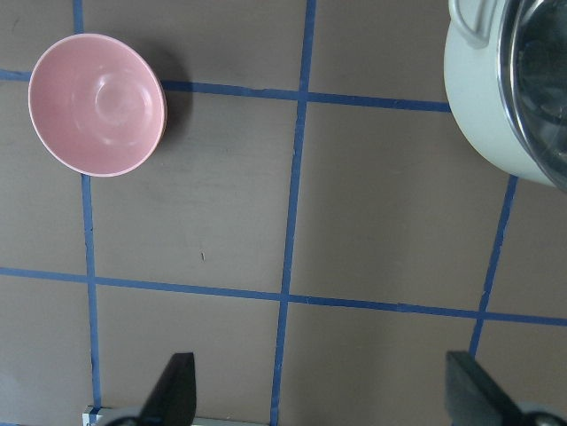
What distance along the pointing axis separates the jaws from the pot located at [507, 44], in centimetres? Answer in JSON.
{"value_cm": 15.9}

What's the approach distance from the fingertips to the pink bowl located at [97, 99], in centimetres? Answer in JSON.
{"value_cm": 29.1}

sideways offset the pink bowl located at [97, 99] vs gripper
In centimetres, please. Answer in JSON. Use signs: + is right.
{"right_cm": -21.2}

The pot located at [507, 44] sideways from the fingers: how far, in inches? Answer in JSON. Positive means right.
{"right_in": 6.0}

